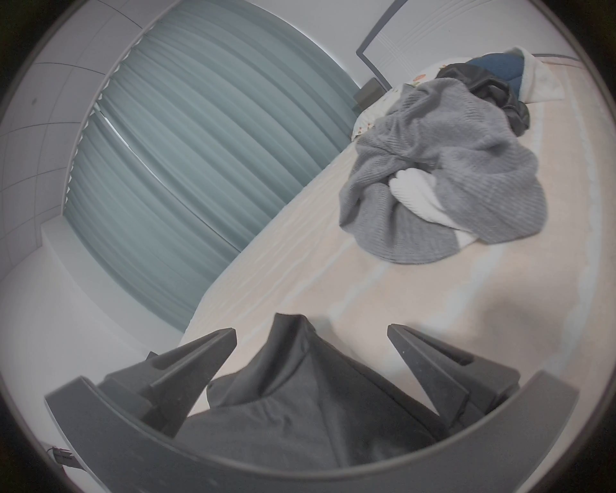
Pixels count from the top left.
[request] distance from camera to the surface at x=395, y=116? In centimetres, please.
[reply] 14.0 centimetres
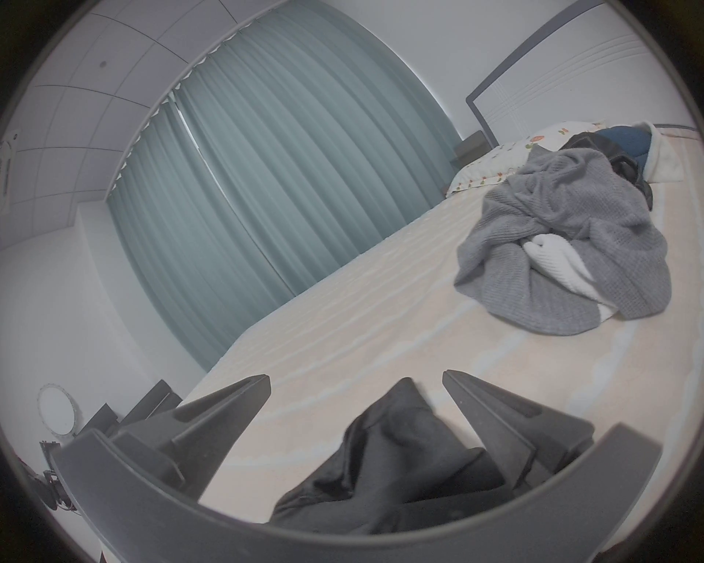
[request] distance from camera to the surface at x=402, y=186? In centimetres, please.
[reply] 119.8 centimetres
